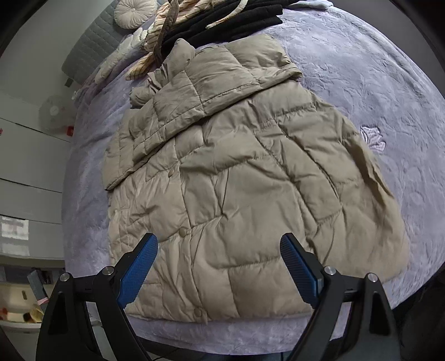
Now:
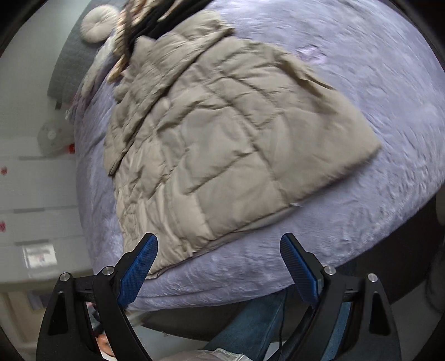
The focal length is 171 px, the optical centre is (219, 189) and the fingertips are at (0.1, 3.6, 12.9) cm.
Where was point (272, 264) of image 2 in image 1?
[289, 341]
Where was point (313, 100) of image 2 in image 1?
[374, 206]
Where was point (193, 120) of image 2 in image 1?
[239, 181]
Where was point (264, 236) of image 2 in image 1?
[292, 322]
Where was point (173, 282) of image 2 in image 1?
[170, 331]
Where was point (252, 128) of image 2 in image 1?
[311, 221]
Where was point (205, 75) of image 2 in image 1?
[260, 122]
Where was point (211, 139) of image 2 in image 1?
[262, 218]
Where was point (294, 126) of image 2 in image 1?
[352, 231]
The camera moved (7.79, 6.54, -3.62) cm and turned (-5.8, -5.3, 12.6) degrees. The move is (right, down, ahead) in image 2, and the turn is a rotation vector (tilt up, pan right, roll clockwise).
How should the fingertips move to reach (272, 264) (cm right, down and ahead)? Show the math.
Same point in image 1: (289, 341)
Lens distortion: too large to triangulate
Depth ≈ 18.2 cm
Right of the camera ≈ 6.3 cm
Down from the camera ≈ 8.9 cm
From the fingertips = (right, down, depth) - fingertips = (6.3, 8.9, 18.2) - (0.1, 3.6, 12.9) = (6.2, 5.3, 5.3) cm
If I closed now, would that point be between the fingertips? no
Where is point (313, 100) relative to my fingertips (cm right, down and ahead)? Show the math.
Same point in image 1: (374, 206)
Lens distortion: too large to triangulate
Depth ≈ 14.8 cm
Right of the camera ≈ 10.3 cm
Down from the camera ≈ -9.7 cm
From the fingertips = (right, down, depth) - fingertips = (10.3, -9.7, 14.8) - (0.1, 3.6, 12.9) = (10.2, -13.3, 1.9) cm
If I closed now, would that point be between the fingertips? no
